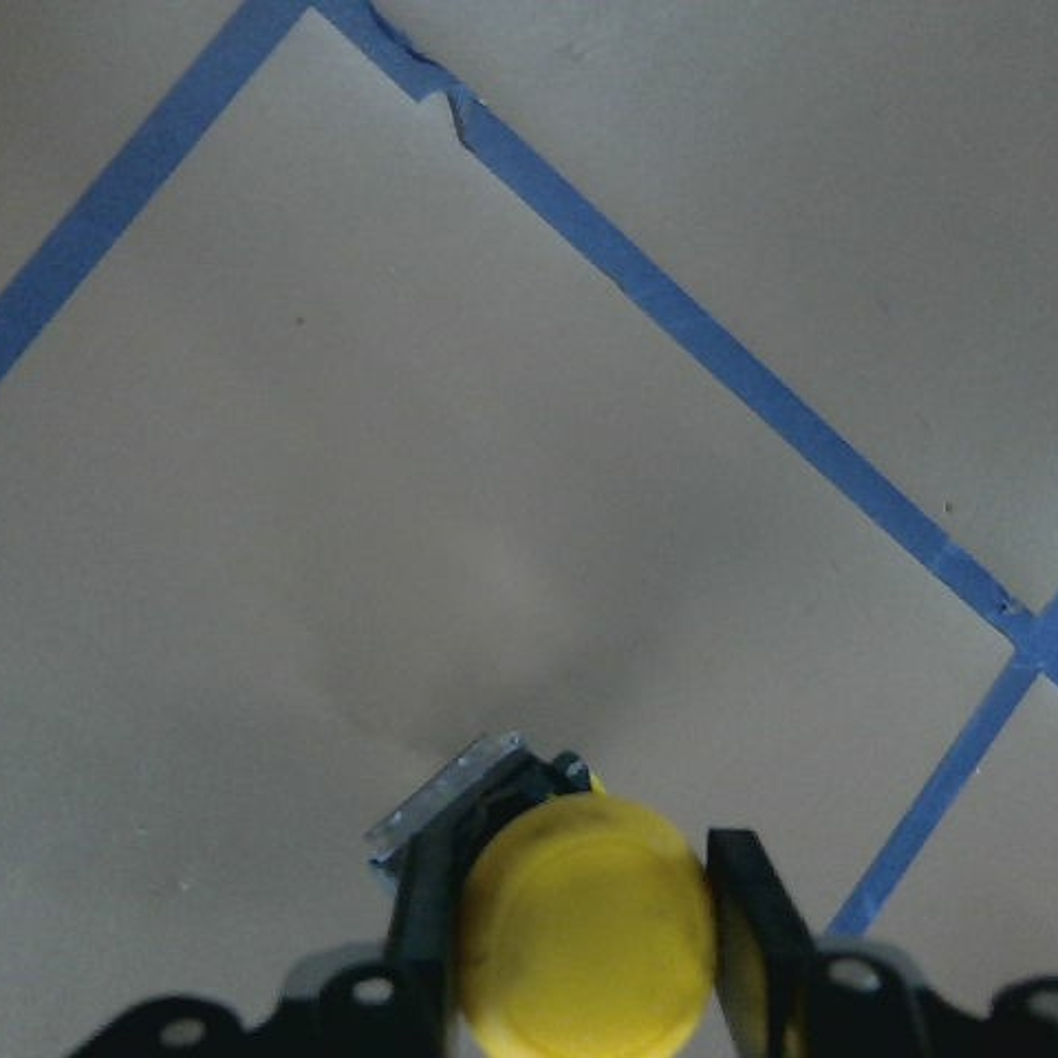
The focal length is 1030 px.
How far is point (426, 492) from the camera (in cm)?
22.7
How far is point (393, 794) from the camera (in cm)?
23.0
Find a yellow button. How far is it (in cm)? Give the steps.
Pixel: (585, 946)
Opposite edges: (461, 925), (713, 925)
Apparent size = 713 - 461 = 252 px
Actual size: about 3.6 cm
Depth = focal length * actual size / apparent size = 1030 * 3.6 / 252 = 14.7 cm
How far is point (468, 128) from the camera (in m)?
0.225
